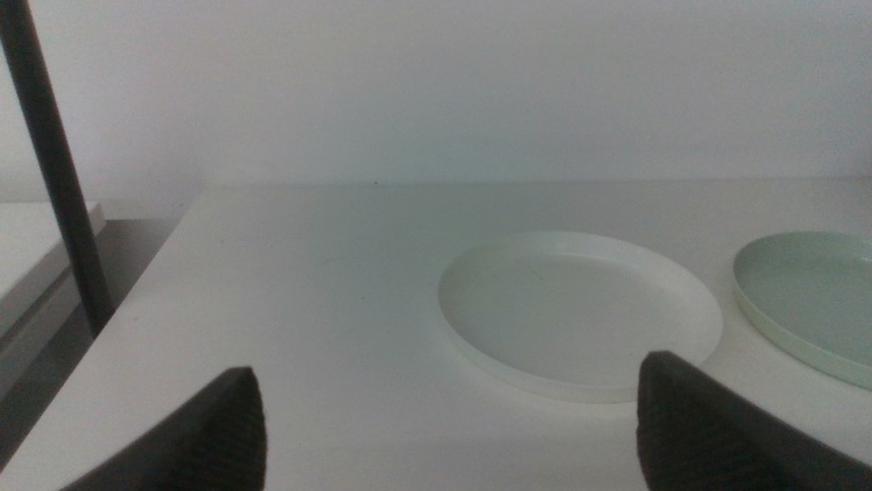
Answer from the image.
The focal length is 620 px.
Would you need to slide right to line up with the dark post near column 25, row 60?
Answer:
No.
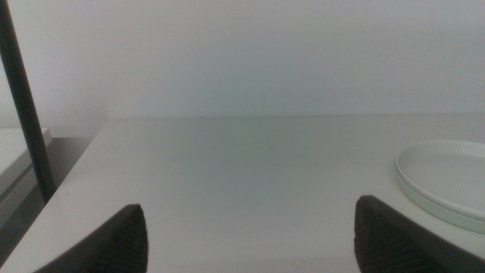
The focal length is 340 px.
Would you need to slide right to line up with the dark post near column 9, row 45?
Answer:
No.
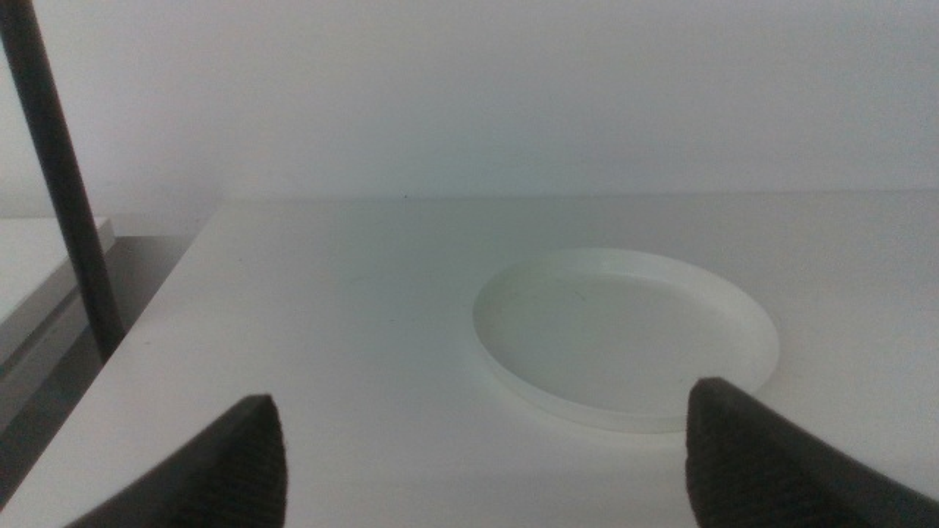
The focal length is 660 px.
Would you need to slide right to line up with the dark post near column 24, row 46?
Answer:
No.
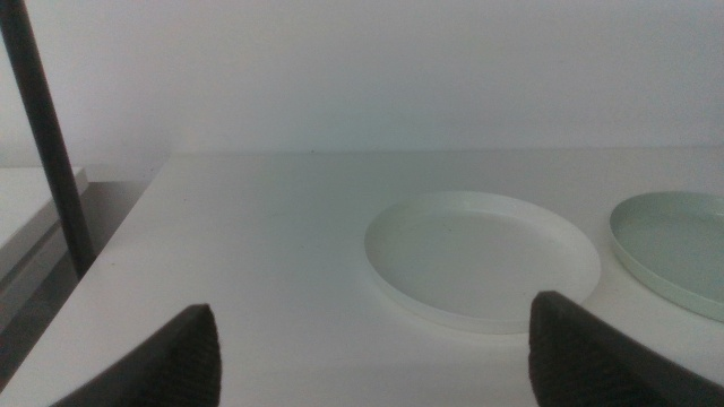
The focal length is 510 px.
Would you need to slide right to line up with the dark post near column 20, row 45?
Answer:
No.
